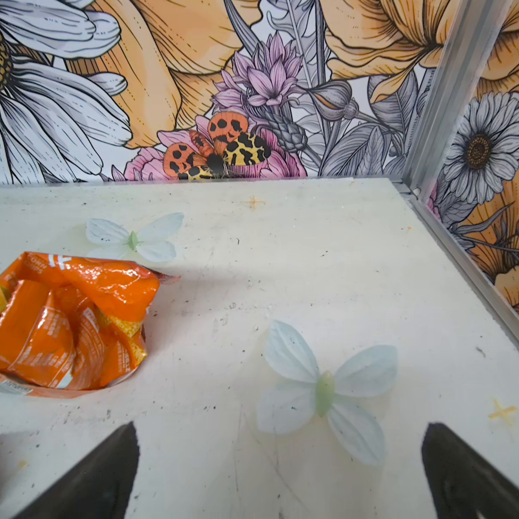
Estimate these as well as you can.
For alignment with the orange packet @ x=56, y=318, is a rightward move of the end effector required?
nope
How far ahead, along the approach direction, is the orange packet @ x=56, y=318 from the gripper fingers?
The orange packet @ x=56, y=318: 0.066 m.
